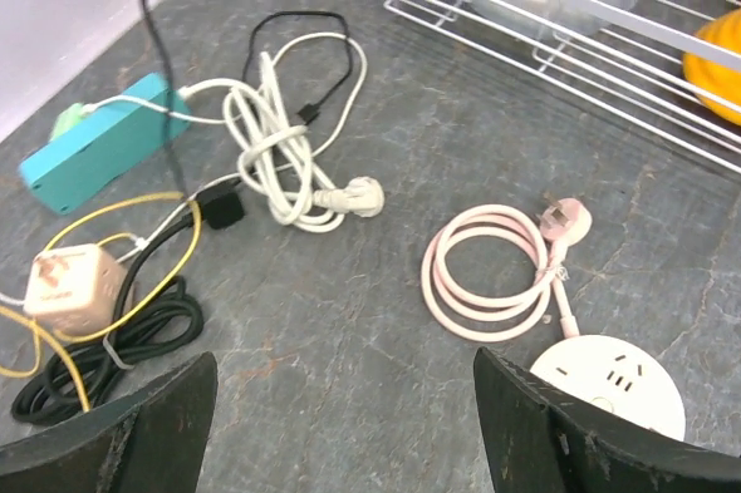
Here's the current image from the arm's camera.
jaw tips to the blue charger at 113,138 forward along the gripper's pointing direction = 32 cm
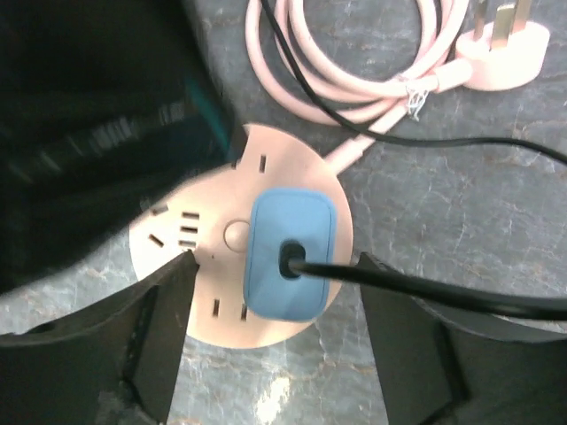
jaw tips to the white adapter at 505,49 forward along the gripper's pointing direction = 7 cm
